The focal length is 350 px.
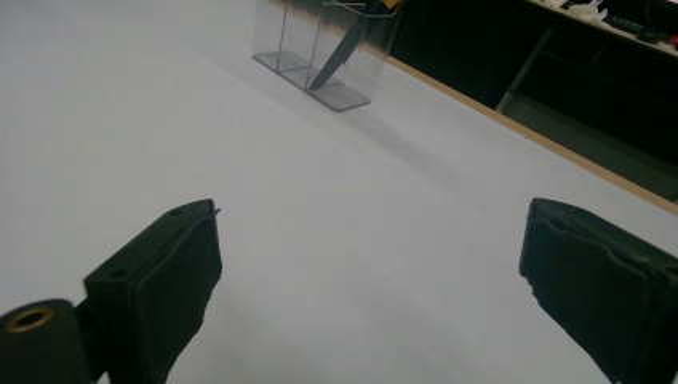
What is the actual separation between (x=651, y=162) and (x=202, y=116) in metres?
1.76

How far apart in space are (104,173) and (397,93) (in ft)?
1.00

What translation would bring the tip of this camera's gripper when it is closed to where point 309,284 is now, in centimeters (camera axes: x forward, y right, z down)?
(6.1, -2.3, 3.9)

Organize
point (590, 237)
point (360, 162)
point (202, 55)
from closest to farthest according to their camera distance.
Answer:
1. point (590, 237)
2. point (360, 162)
3. point (202, 55)

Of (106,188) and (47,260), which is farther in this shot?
(106,188)

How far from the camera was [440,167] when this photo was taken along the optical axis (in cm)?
29.9

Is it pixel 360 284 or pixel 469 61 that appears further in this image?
pixel 469 61

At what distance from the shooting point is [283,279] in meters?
0.17

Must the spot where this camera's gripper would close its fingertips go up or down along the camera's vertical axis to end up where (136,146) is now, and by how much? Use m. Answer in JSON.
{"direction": "up", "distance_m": 0.035}

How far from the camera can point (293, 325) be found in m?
0.15

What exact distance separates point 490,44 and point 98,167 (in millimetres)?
1706

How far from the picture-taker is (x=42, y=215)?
16.1cm

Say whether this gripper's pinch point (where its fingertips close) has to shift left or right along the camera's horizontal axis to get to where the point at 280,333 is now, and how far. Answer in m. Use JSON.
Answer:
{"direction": "left", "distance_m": 0.034}

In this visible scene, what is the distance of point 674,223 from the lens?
33.6 cm

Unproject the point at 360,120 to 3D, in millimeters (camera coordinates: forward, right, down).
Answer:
(325, 21, -66)

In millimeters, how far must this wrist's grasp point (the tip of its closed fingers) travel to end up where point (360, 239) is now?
97

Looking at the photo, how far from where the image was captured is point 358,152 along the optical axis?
28.1 cm

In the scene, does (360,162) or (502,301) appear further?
(360,162)

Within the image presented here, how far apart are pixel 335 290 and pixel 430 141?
0.21 meters

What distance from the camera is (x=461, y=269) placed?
0.692 ft

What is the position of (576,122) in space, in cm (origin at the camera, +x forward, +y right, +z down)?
(150.3, 103.7, -30.3)

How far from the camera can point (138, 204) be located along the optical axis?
181 millimetres

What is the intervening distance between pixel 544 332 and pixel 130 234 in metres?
0.22

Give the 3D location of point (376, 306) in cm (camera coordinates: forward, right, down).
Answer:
(17.4, 1.9, 5.7)

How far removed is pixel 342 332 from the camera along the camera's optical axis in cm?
15.8

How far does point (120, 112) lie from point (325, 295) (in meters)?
0.19

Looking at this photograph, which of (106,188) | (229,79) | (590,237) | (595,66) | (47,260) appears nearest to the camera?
(590,237)
